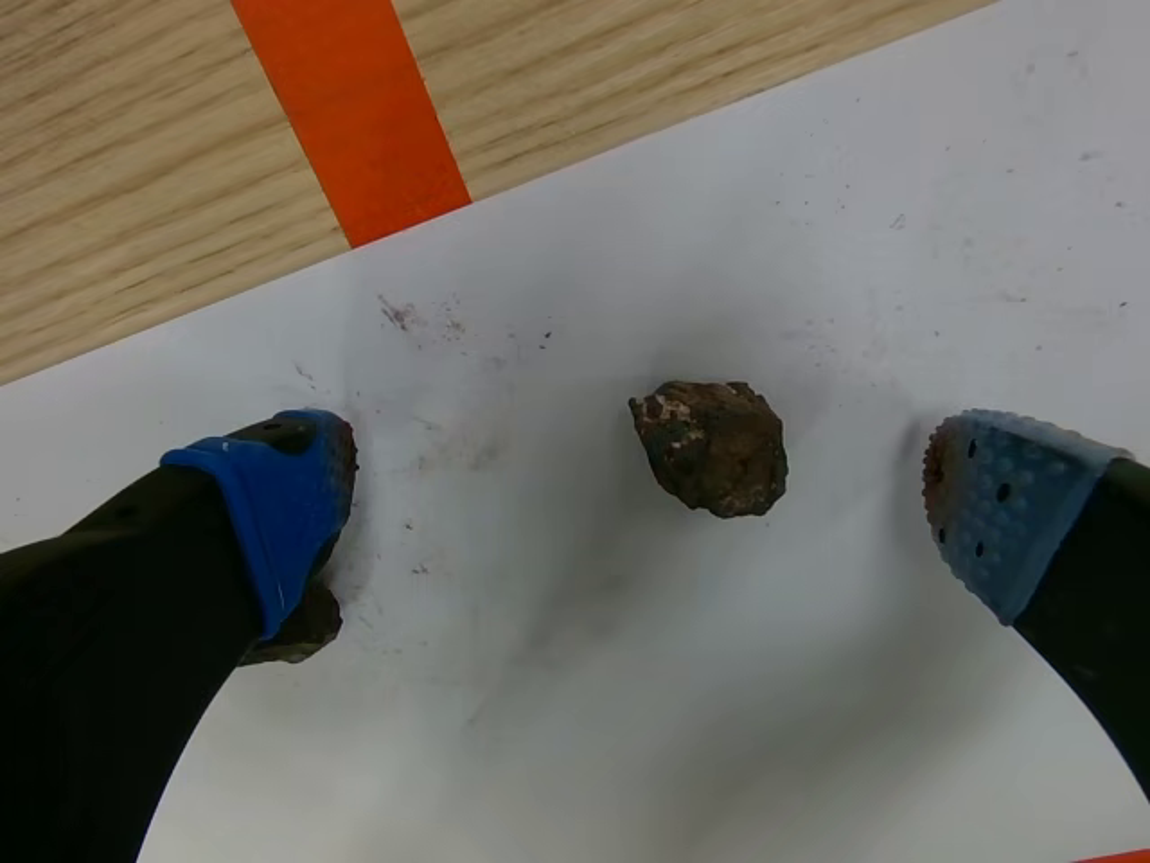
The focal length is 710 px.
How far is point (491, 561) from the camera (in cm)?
13.5
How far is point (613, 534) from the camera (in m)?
0.132
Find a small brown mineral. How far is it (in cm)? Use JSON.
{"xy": [712, 435], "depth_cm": 10.4}
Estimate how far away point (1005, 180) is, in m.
0.103
